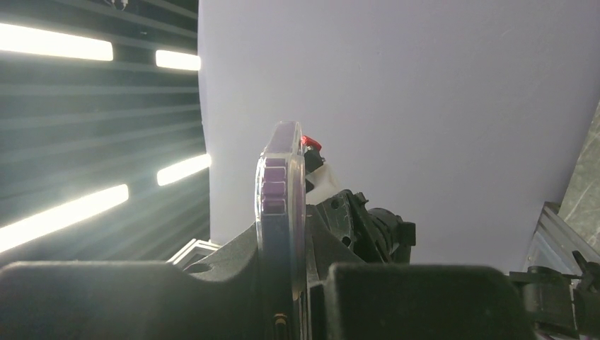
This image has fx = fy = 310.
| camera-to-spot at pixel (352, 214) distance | 0.8 feet |
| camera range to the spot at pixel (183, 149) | 9.1 feet |
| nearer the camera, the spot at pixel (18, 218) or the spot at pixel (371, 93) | the spot at pixel (371, 93) |
